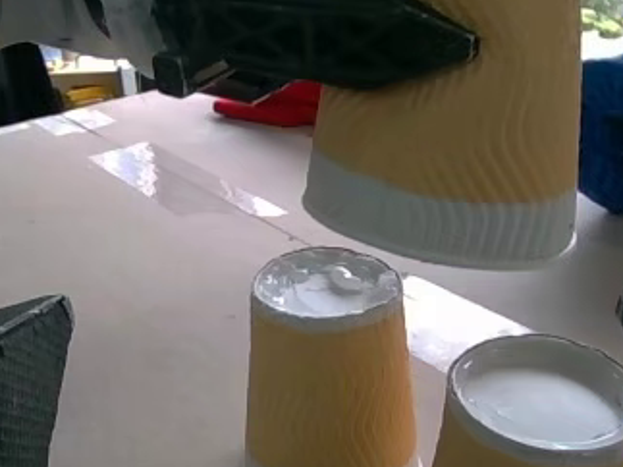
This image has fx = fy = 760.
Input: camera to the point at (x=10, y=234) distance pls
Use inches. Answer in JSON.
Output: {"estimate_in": 19.3}
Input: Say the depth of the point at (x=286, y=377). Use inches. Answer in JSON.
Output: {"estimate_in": 10.0}
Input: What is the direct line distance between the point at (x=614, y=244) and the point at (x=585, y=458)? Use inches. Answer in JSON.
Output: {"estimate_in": 11.7}
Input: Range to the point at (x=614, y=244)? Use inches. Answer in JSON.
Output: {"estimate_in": 18.2}
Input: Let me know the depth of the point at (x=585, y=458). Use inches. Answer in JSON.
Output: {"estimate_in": 7.5}
